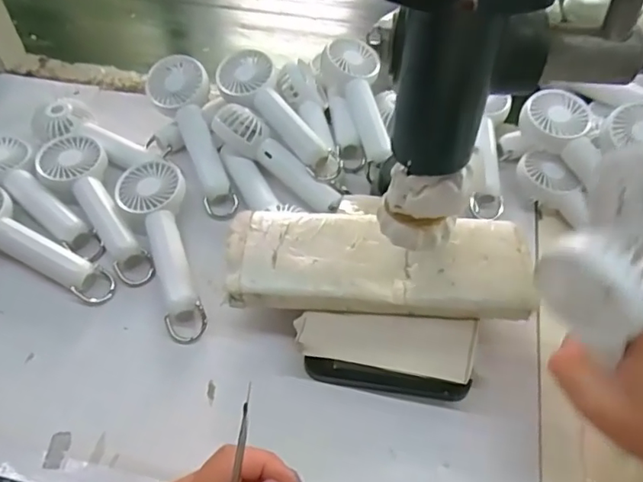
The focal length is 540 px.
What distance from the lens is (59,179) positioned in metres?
0.471

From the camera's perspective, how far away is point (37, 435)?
0.354m

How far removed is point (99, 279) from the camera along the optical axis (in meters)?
0.428

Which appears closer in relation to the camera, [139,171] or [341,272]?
[341,272]

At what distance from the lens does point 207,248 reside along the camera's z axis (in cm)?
45.4

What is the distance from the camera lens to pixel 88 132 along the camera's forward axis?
0.508 metres

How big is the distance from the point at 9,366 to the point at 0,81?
0.358 m

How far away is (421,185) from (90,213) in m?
0.295

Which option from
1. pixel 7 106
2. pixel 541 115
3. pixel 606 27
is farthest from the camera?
pixel 7 106

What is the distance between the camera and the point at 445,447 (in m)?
0.352

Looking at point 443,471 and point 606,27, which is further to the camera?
point 443,471

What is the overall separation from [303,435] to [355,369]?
56 mm

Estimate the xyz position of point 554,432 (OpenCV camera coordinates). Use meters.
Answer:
(0.156, 0.128, 0.359)

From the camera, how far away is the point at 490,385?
0.374 m

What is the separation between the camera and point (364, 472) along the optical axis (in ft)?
1.133

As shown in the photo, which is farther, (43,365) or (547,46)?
(43,365)

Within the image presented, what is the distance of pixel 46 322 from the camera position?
411 mm

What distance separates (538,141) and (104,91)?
0.444 meters

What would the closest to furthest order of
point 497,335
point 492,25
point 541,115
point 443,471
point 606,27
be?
1. point 492,25
2. point 606,27
3. point 443,471
4. point 497,335
5. point 541,115

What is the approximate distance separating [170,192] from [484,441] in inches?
12.08

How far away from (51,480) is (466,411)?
0.895ft

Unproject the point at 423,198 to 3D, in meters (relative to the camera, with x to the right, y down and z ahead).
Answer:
(0.056, -0.023, 0.296)

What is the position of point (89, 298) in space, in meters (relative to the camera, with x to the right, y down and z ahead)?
(-0.178, 0.044, 0.413)
